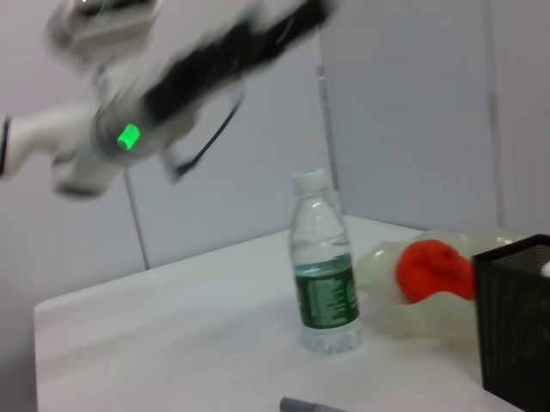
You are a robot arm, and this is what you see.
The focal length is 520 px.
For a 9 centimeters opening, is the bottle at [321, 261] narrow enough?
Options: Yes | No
Yes
